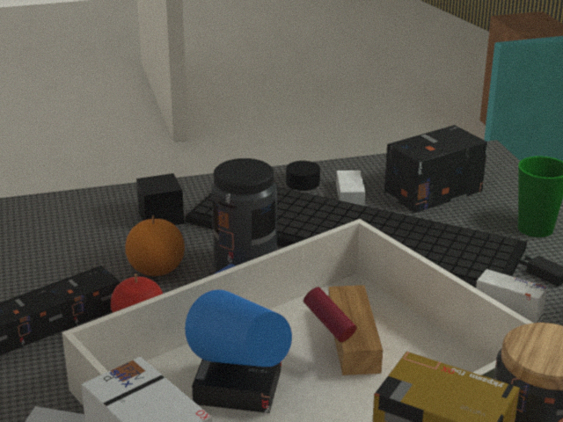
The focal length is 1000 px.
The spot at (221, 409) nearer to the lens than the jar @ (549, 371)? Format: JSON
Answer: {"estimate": false}
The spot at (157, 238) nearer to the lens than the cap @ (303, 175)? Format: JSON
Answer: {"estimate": true}
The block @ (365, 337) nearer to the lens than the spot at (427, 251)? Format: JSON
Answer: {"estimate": true}
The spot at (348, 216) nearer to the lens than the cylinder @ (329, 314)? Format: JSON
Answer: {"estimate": false}
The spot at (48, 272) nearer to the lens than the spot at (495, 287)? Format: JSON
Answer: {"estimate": false}
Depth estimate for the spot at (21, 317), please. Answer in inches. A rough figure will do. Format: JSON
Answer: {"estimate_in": 44}
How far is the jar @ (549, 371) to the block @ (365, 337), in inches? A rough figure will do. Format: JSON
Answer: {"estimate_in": 10}
